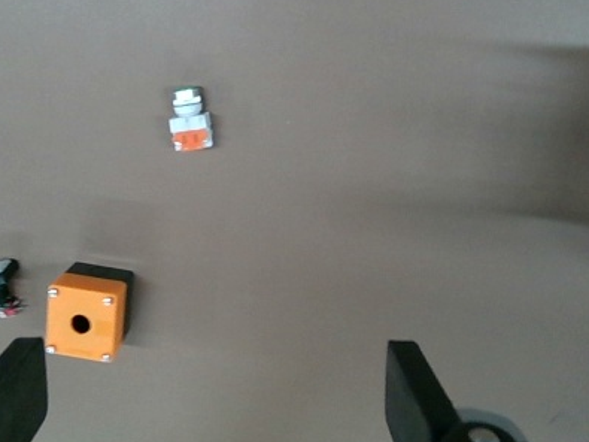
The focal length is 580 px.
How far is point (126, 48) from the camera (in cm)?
59.4
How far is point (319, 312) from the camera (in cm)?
63.2
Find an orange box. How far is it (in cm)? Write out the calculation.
Position in the image: (90, 297)
Edges: (48, 307), (129, 316)
Size in pixels = sqrt((129 - 48)^2 + (316 - 307)^2) = 81 px
Real size: about 8.4 cm
Distance = focal length * real size / size in pixels = 580 * 8.4 / 81 = 60.1 cm
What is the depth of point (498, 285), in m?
0.61
